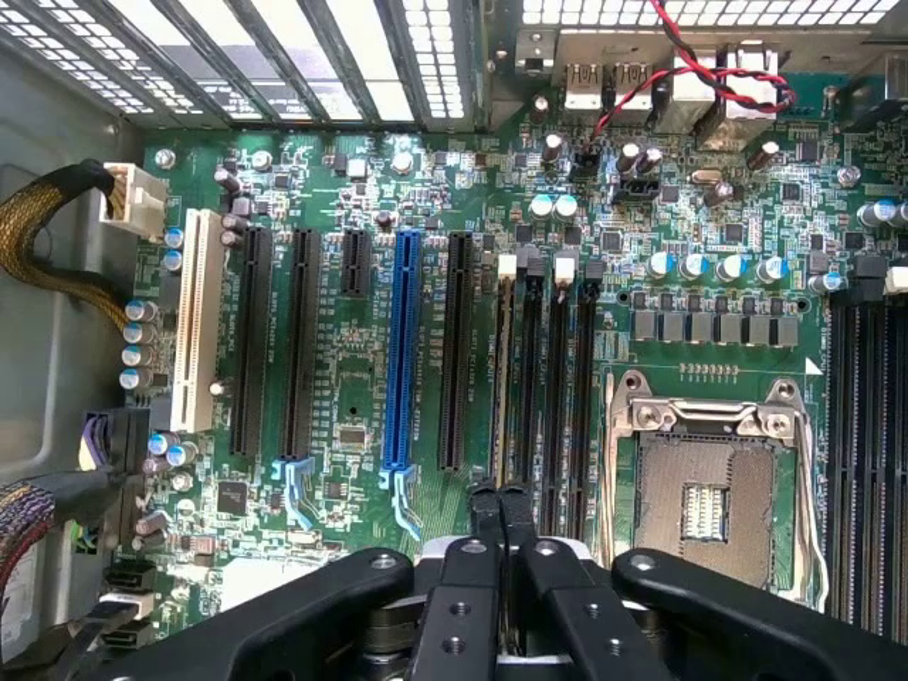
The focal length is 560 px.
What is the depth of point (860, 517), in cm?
20.0
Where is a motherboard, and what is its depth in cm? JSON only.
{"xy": [386, 322], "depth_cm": 22.1}
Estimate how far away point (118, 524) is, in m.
0.21
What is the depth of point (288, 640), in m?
0.08
